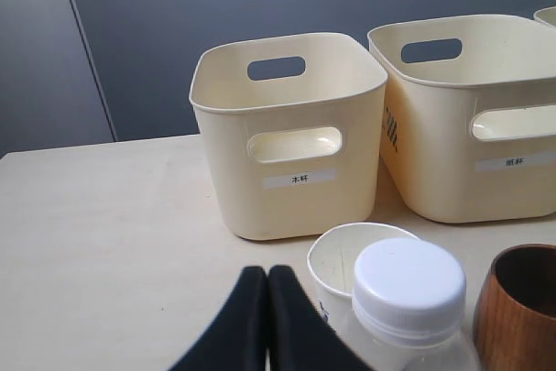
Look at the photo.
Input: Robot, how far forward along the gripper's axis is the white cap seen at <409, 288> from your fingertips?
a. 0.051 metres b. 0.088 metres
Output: b
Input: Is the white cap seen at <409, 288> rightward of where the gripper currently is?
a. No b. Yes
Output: b
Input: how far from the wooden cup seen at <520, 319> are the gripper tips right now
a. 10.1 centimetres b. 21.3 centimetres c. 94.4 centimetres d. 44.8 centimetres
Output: b
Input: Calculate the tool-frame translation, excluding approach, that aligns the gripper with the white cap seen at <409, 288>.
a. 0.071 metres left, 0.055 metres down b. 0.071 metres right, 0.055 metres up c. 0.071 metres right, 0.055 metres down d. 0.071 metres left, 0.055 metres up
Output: c
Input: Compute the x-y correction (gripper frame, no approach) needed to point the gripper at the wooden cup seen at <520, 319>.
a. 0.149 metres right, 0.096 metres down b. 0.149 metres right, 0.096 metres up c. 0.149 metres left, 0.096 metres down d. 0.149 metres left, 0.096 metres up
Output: a
